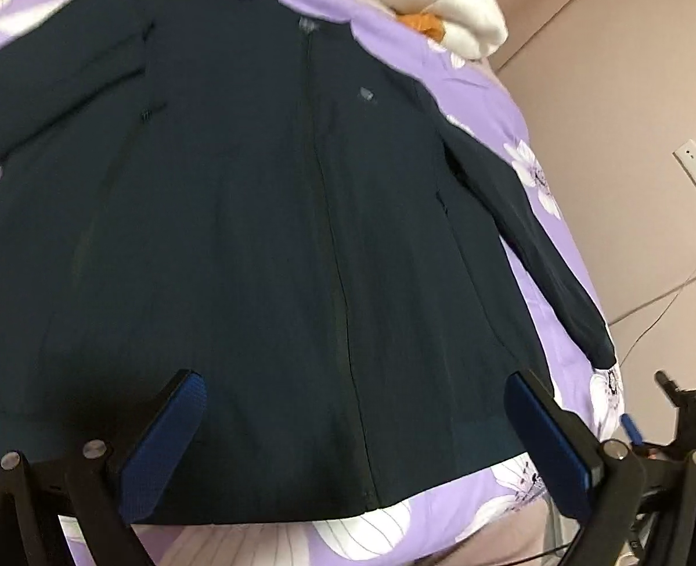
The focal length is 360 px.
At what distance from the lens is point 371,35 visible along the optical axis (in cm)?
61.1

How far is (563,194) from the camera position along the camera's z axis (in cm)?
107.5

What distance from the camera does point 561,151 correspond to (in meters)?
1.088

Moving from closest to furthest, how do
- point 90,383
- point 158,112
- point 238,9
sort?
point 90,383
point 158,112
point 238,9

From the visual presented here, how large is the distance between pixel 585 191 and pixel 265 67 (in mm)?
1123

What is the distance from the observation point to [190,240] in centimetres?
21.5

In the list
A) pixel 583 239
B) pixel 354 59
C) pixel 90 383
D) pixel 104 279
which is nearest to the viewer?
pixel 90 383

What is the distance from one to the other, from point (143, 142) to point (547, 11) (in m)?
1.738

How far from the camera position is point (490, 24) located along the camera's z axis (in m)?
0.676

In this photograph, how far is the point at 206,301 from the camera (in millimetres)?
203

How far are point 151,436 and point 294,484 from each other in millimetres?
128

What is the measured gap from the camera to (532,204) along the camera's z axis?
0.651 metres

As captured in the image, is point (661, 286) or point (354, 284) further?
point (661, 286)

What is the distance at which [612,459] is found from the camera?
60 mm

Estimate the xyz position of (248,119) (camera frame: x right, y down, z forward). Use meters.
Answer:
(-0.087, -0.140, 0.278)

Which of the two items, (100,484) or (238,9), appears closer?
(100,484)

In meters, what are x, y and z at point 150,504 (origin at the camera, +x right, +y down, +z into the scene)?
(-0.049, 0.055, 0.066)

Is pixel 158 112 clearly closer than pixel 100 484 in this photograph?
No

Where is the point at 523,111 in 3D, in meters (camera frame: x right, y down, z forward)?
(0.743, -0.725, 1.257)

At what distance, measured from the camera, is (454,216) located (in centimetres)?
36.2

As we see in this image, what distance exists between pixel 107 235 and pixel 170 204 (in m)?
0.050

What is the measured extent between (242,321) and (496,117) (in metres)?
0.816

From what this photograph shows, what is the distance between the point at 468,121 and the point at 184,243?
0.673 meters
